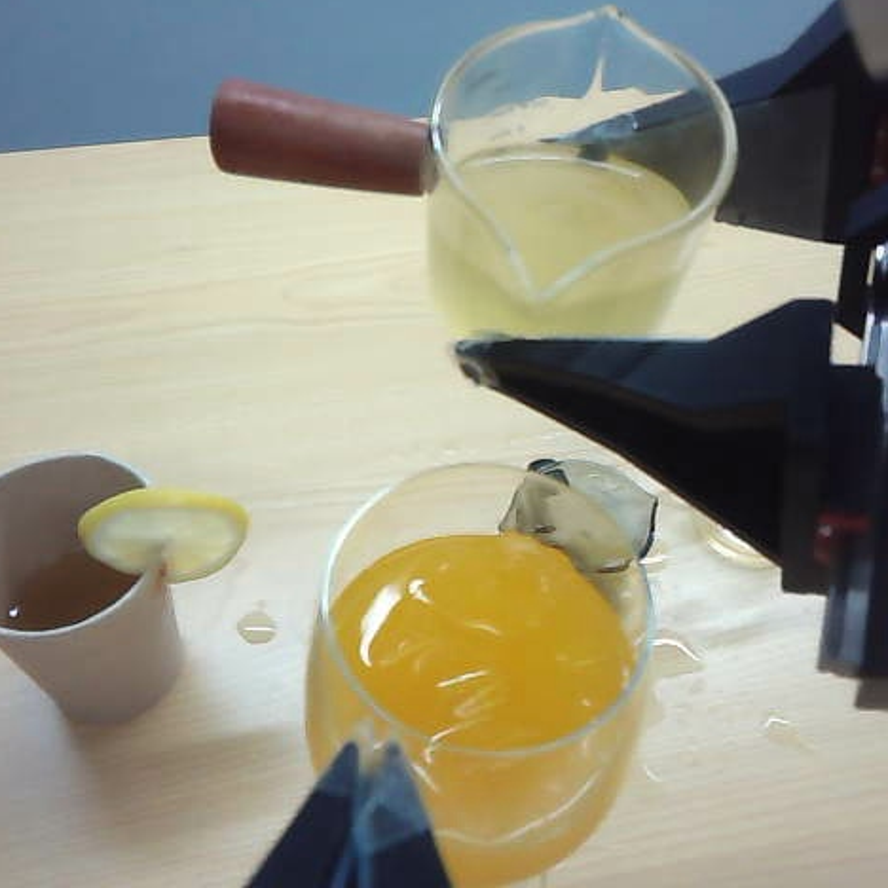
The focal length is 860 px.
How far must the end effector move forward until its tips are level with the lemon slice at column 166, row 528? 17.0cm forward.
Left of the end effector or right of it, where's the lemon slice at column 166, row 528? Left, I think.
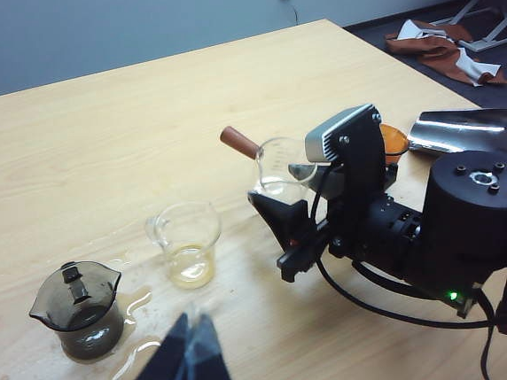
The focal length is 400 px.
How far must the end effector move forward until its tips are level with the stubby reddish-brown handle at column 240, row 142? 30.8cm forward.
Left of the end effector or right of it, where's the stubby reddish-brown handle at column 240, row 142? Right, I think.
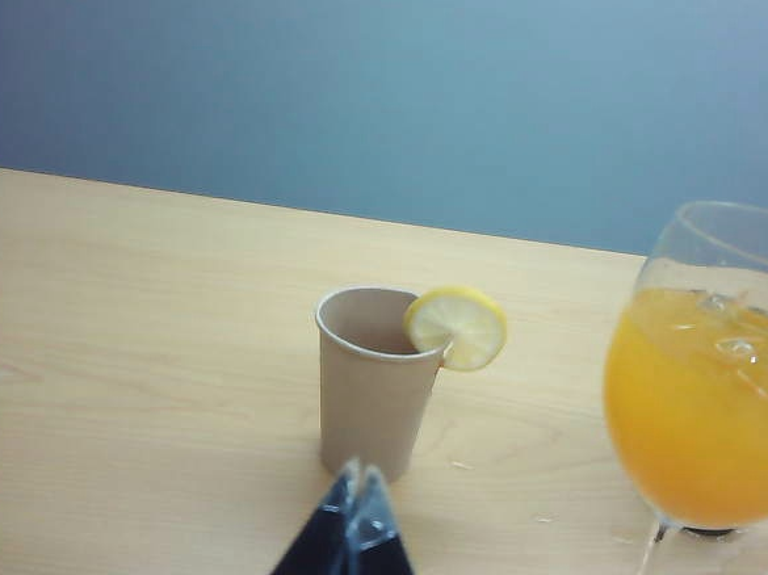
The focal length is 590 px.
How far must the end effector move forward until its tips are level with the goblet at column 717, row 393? 6.4cm forward.
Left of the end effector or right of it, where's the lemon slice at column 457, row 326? Right, I think.
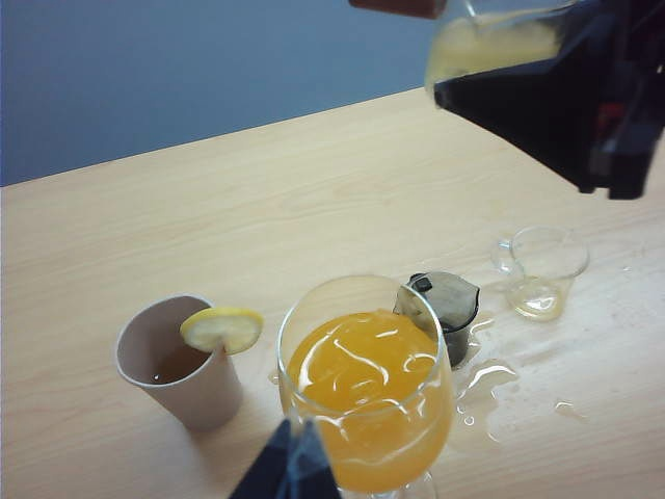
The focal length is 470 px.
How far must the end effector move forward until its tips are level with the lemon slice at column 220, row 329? 18.5cm forward.
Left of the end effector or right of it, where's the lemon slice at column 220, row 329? Left, I think.
